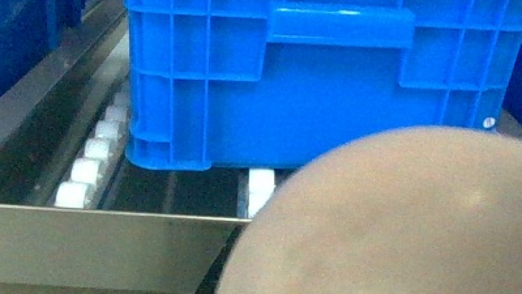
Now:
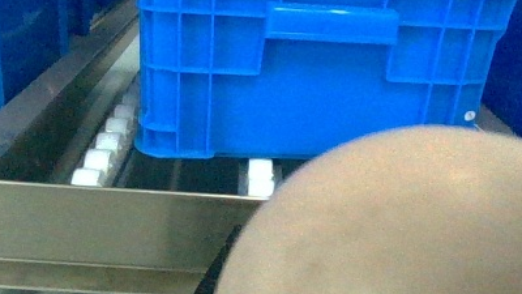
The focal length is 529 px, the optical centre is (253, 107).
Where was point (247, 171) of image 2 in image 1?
[247, 183]
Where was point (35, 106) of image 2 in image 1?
[19, 111]
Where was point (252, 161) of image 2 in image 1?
[252, 171]
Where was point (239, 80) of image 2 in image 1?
[238, 86]
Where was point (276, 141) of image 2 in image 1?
[279, 151]
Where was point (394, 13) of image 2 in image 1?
[410, 14]
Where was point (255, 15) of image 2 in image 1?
[255, 16]
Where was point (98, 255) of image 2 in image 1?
[85, 279]
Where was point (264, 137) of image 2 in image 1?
[266, 147]
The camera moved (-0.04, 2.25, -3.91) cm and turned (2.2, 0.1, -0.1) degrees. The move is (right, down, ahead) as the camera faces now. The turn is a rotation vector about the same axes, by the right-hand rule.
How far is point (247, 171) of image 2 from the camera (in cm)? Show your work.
Match in image 1: (247, 183)
Lens distortion: small
With the camera's turn undone = (247, 183) rotated by (-2.2, -0.1, 0.1) degrees = (246, 204)
Disparity in y = 204 − 171 = 33 px
Pixels from centre = 204 − 107 = 97 px
Depth = (focal length × move down − pixels from centre × move ahead) ÷ disparity = (529 × 2.25 − 97 × (-3.91)) ÷ 33 = (1190.25 − (-379.27)) ÷ 33 = 1569.52 ÷ 33 = 47.6 cm
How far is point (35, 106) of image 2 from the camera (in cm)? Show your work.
Match in image 1: (19, 111)
Lens distortion: small
With the camera's turn undone = (19, 111) rotated by (-2.2, -0.1, 0.1) degrees = (18, 131)
Disparity in y = 131 − 106 = 25 px
Pixels from centre = 131 − 107 = 24 px
Depth = (focal length × move down − pixels from centre × move ahead) ÷ disparity = (529 × 2.25 − 24 × (-3.91)) ÷ 25 = (1190.25 − (-93.84)) ÷ 25 = 1284.09 ÷ 25 = 51.4 cm
